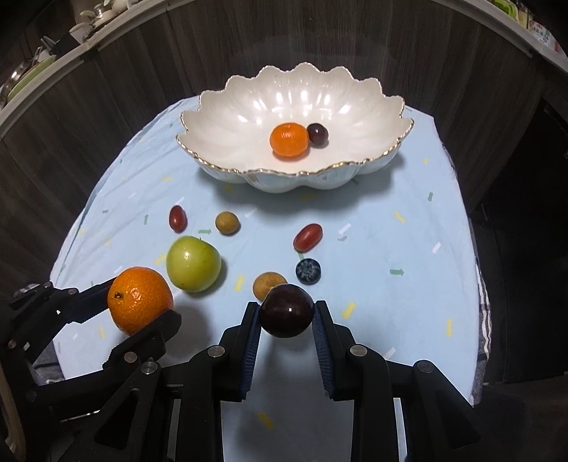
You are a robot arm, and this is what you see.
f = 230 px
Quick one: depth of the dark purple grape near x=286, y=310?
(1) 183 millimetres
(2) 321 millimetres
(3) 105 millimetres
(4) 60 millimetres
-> 3
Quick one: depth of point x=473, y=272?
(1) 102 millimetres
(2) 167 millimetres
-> 2
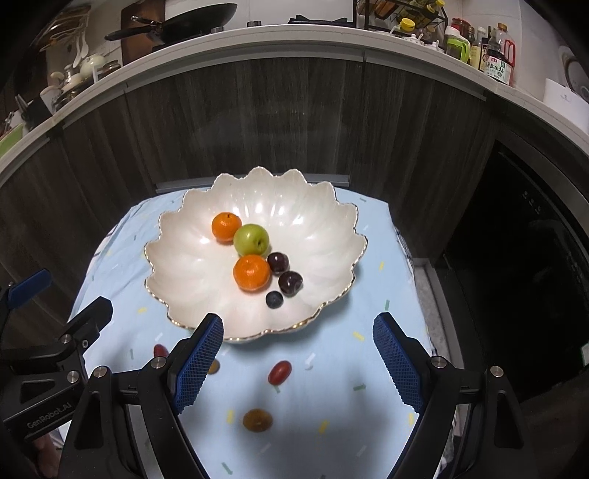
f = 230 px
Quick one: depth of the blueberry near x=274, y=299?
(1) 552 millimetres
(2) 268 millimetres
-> 2
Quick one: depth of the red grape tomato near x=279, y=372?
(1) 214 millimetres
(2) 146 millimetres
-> 1
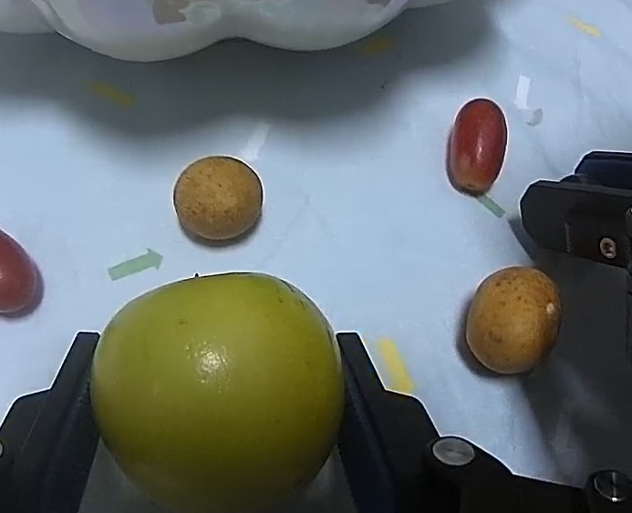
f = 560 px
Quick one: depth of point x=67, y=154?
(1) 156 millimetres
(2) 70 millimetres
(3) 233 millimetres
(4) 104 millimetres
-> 1
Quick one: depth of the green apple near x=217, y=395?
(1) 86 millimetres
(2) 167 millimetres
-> 1
